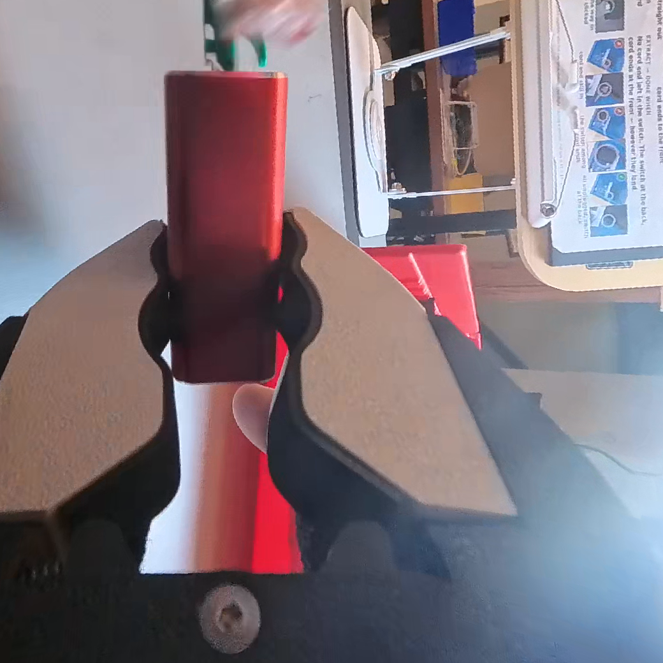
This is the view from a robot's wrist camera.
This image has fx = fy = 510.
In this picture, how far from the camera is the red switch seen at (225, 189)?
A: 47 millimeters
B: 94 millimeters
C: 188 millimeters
B
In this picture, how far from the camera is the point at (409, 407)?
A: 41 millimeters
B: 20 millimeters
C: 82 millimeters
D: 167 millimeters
C
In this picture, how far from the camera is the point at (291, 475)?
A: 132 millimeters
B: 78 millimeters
B
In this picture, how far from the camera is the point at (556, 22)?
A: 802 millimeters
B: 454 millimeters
B
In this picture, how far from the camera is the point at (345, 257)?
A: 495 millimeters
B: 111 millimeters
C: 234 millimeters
B
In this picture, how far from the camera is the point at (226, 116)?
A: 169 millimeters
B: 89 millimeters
B
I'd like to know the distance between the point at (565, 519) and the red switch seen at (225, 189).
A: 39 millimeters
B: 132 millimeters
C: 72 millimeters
C
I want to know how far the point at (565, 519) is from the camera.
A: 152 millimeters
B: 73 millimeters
B
